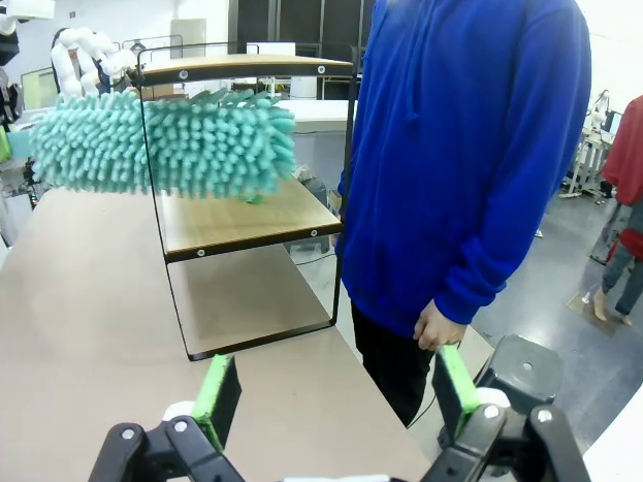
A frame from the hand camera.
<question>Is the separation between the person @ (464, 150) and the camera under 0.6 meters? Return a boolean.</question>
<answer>true</answer>
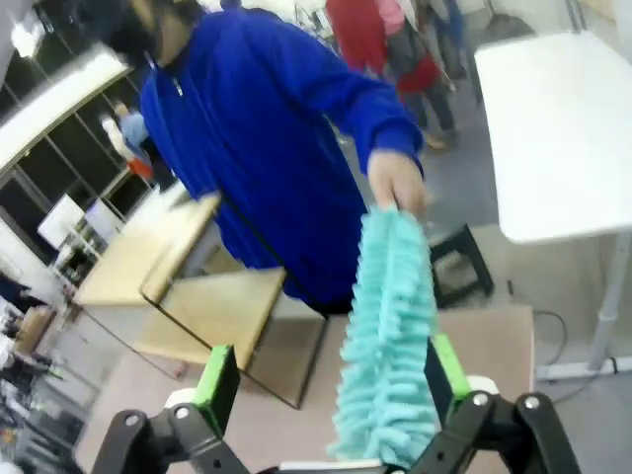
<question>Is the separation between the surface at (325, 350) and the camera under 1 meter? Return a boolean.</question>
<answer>true</answer>
